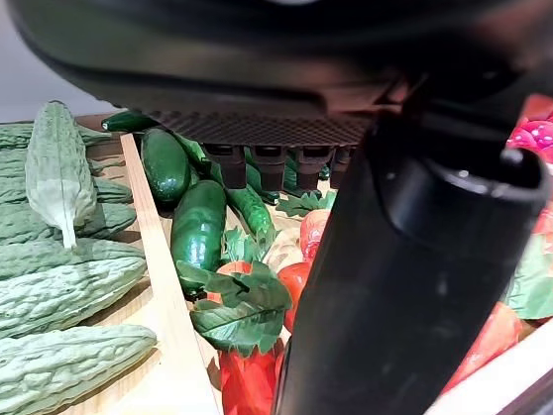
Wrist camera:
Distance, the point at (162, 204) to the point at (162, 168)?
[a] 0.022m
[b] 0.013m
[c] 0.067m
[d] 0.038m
d
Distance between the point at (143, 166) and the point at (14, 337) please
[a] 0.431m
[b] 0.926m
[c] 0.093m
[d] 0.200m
d
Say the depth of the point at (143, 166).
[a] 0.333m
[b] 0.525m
a
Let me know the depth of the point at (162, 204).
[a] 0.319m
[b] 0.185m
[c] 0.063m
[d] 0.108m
a
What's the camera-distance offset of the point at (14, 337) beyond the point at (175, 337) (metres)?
0.026m
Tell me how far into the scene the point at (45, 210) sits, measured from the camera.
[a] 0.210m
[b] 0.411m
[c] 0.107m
a
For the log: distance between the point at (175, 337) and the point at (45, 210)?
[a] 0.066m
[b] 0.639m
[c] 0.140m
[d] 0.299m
c
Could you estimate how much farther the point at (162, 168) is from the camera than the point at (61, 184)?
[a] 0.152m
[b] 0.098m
b
